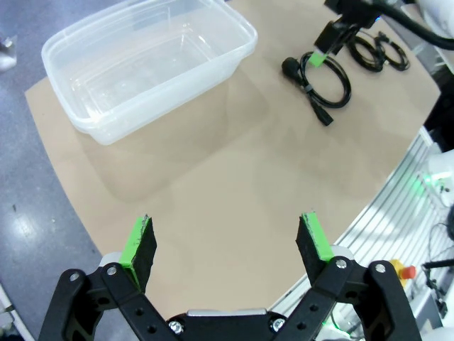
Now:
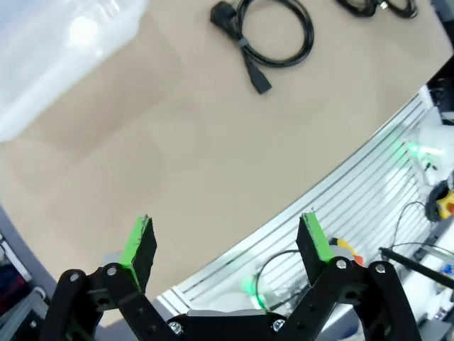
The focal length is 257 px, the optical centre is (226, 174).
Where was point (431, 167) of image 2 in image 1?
[444, 190]
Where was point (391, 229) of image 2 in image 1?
[425, 249]
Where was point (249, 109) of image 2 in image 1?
[320, 137]
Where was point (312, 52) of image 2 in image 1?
[350, 98]
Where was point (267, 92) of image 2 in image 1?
[330, 125]
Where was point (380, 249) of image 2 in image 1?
[423, 266]
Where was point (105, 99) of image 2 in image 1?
[209, 122]
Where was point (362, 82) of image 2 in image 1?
[386, 118]
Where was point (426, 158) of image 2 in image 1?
[439, 183]
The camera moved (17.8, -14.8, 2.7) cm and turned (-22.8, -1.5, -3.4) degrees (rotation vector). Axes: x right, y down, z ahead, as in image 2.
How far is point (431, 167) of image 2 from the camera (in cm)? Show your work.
Match in image 1: (444, 190)
Lens distortion: too large to triangulate
Depth: about 63.9 cm
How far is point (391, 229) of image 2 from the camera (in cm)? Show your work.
Match in image 1: (425, 249)
Lens distortion: too large to triangulate
Depth: about 68.9 cm
